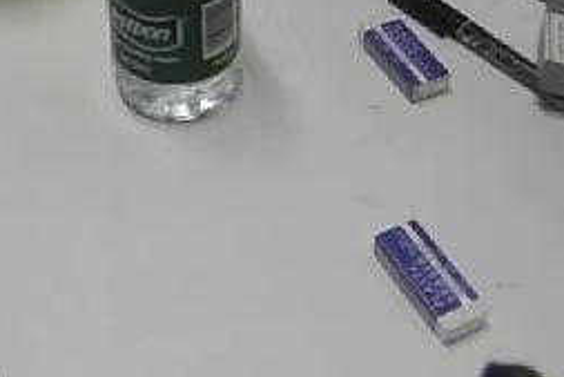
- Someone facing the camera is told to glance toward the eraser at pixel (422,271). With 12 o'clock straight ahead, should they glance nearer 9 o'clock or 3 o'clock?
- 9 o'clock
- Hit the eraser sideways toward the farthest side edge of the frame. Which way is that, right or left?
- left
